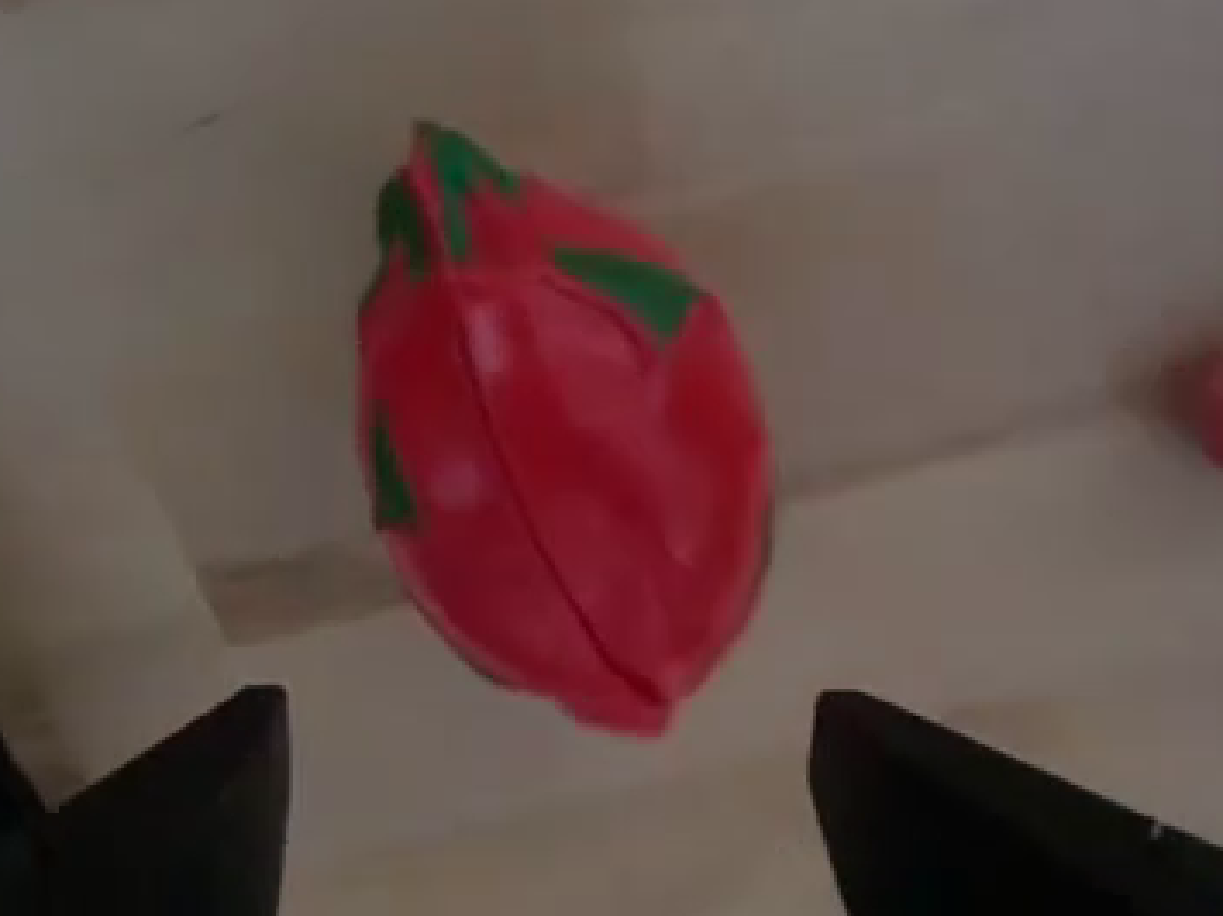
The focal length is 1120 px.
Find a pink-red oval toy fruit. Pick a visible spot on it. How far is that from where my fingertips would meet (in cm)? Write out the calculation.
Where the fingertips would meet: pixel (555, 756), depth ≈ 11.0 cm
Pink-red oval toy fruit: pixel (563, 432), depth ≈ 10.8 cm
Forward = object depth − fingertip depth = 10.8 − 11.0 = -0.2 cm
Right of the fingertips ≈ 0.1 cm
Down from the fingertips ≈ -3.2 cm
Total distance = √(forward² + right² + down²) = √((-0.2)² + 0.1² + (-3.2)²) = 3.2 cm
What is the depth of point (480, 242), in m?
0.106
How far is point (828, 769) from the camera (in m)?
0.103
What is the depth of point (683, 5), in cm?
12.8
